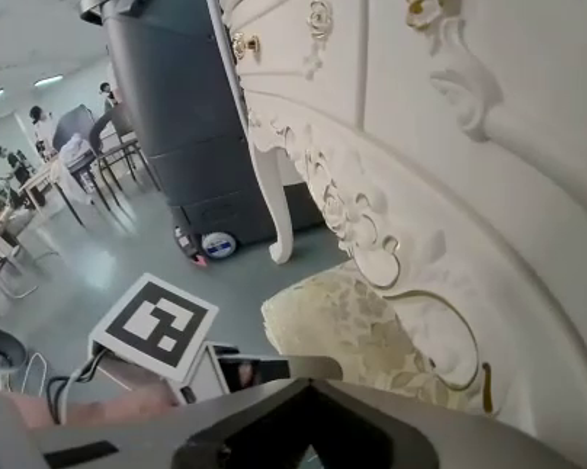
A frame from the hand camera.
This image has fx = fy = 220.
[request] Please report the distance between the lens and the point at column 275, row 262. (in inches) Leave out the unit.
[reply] 33.1
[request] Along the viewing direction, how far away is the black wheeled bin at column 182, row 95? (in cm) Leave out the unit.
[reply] 56.3
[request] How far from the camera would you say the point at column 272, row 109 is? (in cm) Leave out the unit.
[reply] 24.3
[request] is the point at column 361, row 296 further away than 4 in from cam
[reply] Yes.
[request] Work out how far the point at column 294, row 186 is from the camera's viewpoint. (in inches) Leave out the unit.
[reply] 31.8
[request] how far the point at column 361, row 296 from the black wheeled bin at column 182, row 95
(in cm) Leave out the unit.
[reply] 69.5
